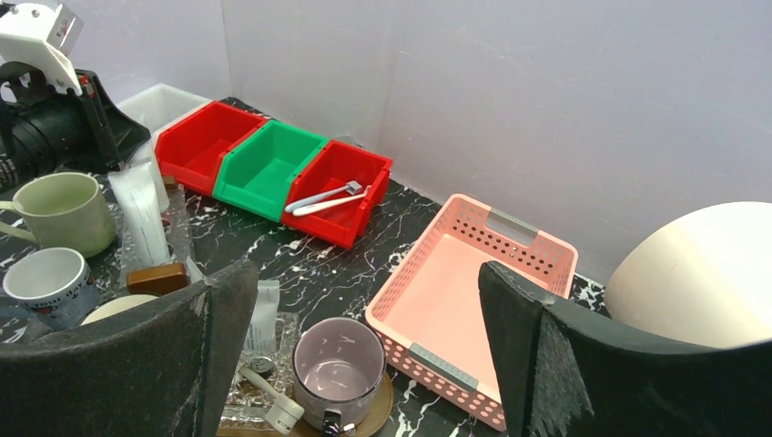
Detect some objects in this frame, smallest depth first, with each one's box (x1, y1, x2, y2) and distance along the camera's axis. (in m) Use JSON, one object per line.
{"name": "clear plastic tray", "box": [219, 312, 300, 432], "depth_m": 0.341}
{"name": "white round container", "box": [604, 202, 772, 348], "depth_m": 0.409}
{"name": "white patterned cup", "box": [3, 248, 101, 330], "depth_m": 0.434}
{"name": "purple mug", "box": [293, 318, 386, 437], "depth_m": 0.441}
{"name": "brown wooden block", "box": [127, 262, 188, 296], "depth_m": 0.447}
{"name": "clear plastic tray", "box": [110, 185, 195, 290], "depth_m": 0.521}
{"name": "green mug", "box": [0, 172, 117, 258], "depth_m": 0.530}
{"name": "pink plastic basket", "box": [366, 195, 578, 431], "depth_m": 0.556}
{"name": "brown wooden block", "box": [162, 176, 178, 191], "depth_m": 0.561}
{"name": "red plastic bin", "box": [281, 140, 392, 249], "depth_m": 0.713}
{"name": "red plastic bin", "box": [156, 102, 269, 197], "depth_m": 0.713}
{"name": "green plastic bin", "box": [213, 120, 328, 222], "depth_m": 0.714}

